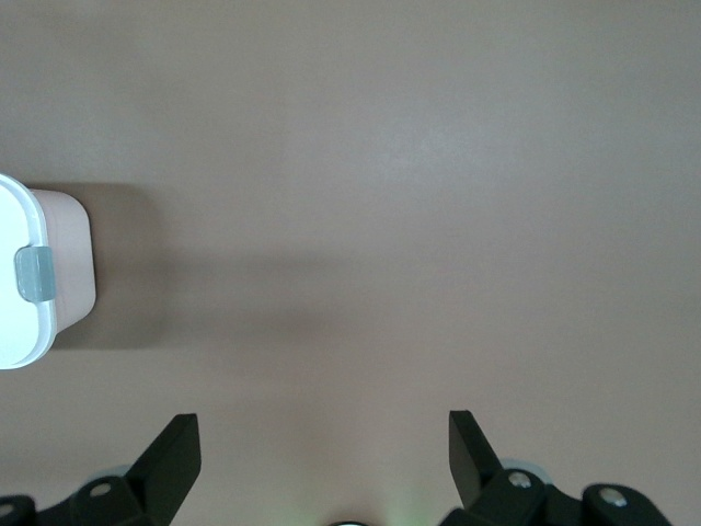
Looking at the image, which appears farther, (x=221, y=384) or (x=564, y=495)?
(x=221, y=384)

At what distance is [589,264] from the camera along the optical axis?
0.636m

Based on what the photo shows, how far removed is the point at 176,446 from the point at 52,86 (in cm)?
67.9

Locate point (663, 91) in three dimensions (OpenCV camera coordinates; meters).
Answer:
(0.439, -0.245, 0.595)

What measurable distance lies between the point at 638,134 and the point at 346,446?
648 mm

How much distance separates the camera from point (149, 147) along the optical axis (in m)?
0.614

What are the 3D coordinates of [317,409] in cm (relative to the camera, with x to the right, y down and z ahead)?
(-5.8, 23.2, 68.0)

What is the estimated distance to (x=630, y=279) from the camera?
2.098ft

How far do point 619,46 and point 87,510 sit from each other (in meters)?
0.746

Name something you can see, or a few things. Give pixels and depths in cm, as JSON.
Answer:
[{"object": "table", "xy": [325, 438], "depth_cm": 68.8}]

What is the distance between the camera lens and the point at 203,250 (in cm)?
63.9

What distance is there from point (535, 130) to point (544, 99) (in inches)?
1.78

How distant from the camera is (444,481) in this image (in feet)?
2.293

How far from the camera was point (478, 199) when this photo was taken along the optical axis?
62.2cm

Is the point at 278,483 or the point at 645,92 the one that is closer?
the point at 645,92

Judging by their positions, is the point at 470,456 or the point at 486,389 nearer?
the point at 470,456

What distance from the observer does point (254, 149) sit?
0.614 meters

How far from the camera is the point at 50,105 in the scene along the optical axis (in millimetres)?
606
